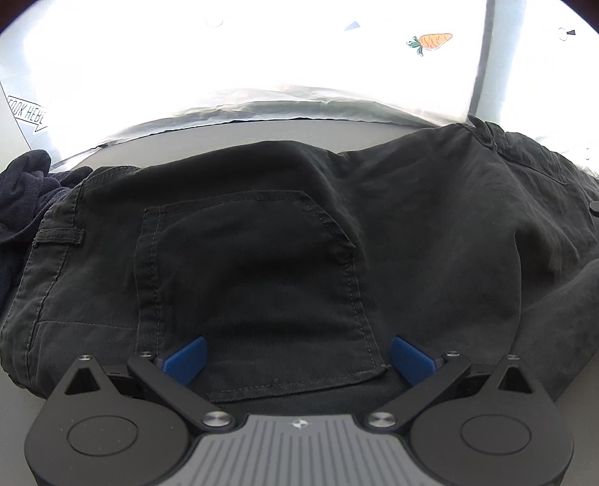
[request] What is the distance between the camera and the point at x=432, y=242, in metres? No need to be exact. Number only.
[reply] 0.17
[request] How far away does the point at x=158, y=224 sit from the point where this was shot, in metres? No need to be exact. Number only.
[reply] 0.17
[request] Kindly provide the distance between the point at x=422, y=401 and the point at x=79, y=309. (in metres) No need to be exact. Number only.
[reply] 0.19
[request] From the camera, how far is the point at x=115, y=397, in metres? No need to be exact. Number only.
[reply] 0.06
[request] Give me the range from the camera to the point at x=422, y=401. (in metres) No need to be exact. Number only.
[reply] 0.07
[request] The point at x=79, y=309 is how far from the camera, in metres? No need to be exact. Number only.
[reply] 0.14
